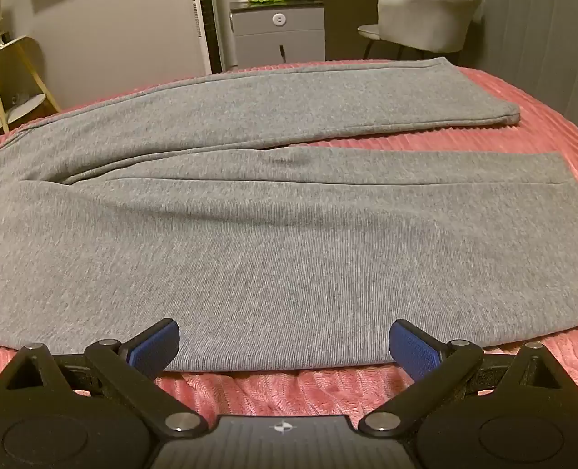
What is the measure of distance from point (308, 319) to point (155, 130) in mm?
363

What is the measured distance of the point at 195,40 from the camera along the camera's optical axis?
5.005ft

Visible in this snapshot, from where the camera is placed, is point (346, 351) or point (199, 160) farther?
point (199, 160)

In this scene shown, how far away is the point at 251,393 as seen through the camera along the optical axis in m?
0.19

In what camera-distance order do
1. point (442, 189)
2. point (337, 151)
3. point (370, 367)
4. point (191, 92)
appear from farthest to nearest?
point (191, 92) > point (337, 151) > point (442, 189) > point (370, 367)

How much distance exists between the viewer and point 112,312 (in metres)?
0.24

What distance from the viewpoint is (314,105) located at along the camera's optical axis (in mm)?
456

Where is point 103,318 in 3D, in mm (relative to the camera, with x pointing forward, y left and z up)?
(236, 148, -66)

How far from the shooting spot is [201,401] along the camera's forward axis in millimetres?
188

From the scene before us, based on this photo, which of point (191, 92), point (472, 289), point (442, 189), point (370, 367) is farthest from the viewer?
point (191, 92)

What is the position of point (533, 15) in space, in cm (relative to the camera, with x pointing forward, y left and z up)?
(83.3, -92.7, 84.1)

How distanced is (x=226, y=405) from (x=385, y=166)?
0.896 feet

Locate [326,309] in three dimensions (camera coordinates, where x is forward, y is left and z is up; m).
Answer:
(0.231, -0.026, -0.052)

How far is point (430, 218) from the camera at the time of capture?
28.2 cm

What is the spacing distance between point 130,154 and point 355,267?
0.34 meters

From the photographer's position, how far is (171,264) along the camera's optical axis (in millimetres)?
271

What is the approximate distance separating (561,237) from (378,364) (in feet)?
0.78

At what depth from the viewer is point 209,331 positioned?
0.22 metres

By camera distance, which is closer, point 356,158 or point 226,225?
point 226,225

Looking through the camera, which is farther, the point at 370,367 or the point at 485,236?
the point at 485,236

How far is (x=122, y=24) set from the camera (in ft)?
4.53

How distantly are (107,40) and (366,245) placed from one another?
6.121 ft

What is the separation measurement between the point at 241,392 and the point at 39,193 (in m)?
0.36
